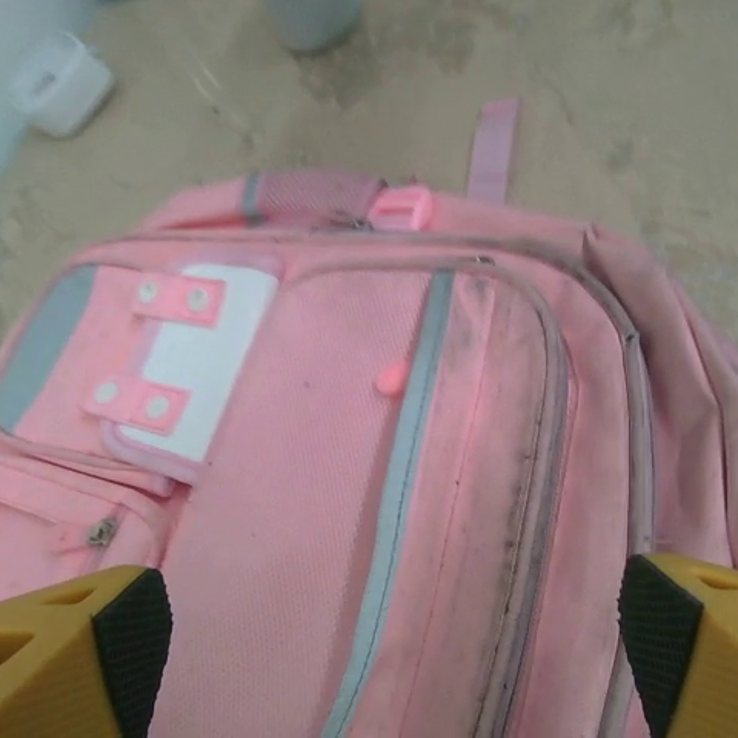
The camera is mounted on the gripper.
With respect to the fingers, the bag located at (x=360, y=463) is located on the left.
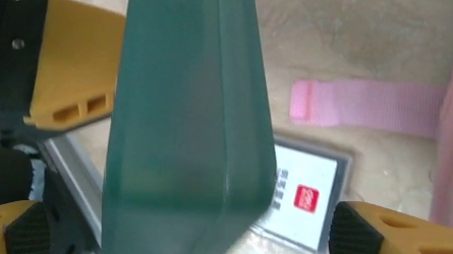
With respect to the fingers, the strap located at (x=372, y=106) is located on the right.
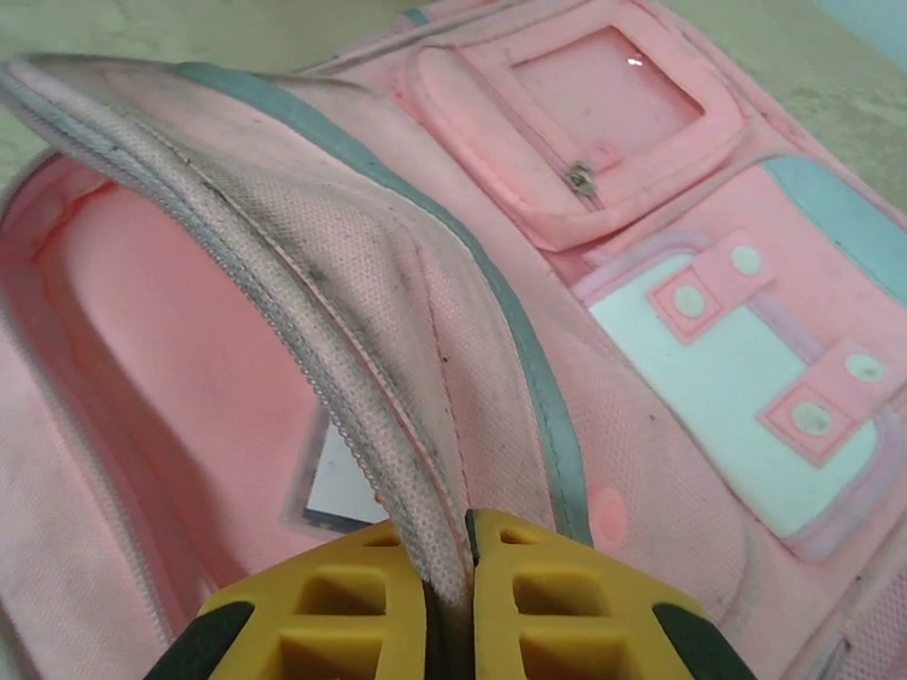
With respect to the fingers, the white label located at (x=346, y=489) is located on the left.
